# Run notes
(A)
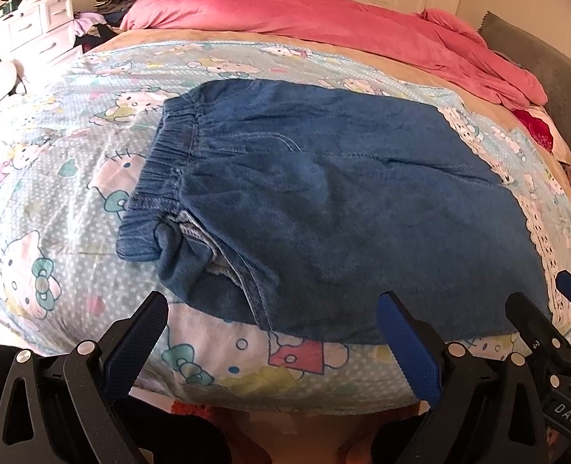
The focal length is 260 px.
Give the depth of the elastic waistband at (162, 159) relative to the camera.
18 cm.
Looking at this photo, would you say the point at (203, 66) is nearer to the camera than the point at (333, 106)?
No.
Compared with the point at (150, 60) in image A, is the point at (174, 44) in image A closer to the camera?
No.
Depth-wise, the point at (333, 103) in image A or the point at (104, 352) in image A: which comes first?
The point at (104, 352) in image A.
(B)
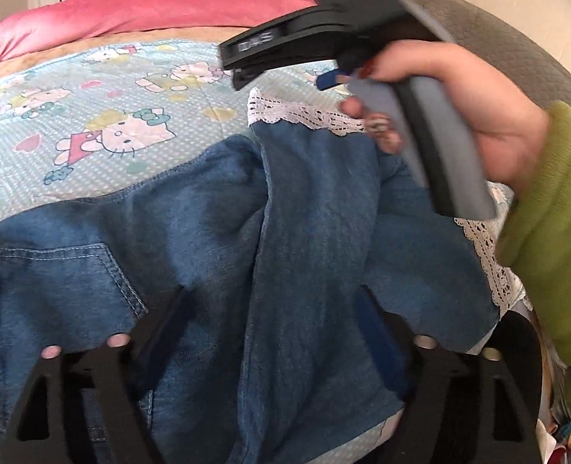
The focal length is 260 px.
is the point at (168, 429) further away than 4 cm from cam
Yes.
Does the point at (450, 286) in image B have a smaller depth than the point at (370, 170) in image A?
Yes.
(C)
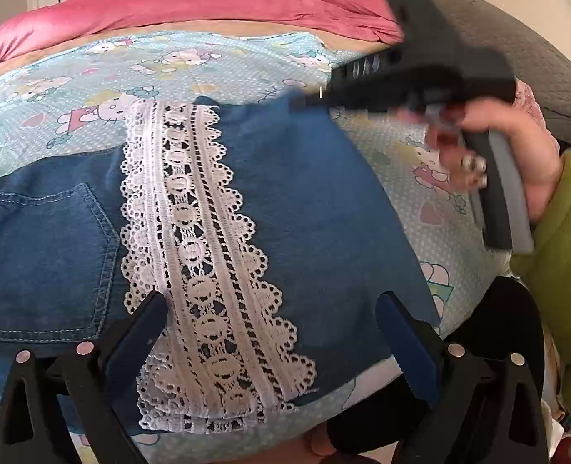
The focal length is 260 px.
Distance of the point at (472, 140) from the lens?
13 cm.
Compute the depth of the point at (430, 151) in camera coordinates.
28 cm.
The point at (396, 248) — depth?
17 cm.
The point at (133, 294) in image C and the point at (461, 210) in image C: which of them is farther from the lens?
The point at (461, 210) in image C.
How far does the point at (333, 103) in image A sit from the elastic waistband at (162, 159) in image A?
24 cm.
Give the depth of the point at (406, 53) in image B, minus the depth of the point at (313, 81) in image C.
-24 cm.
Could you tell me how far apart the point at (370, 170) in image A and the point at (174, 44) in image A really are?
54 cm.
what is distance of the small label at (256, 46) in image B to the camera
12 cm.
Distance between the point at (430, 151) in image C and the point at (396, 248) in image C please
19 cm.
